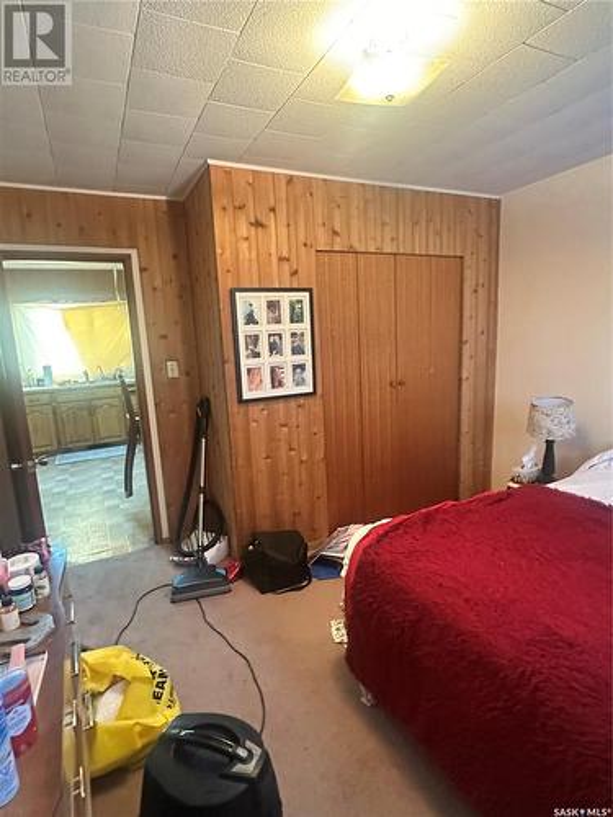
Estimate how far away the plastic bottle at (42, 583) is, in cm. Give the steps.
Edge pixels: (40, 566), (44, 598)
Real size ≈ 10.0 cm
Size in the image = √((44 − 40)² + (598 − 566)²) = 32 px
Focal length ≈ 430 px
Depth = focal length × real size ÷ size in the image = 430 × 10.0 ÷ 32 = 134.4 cm
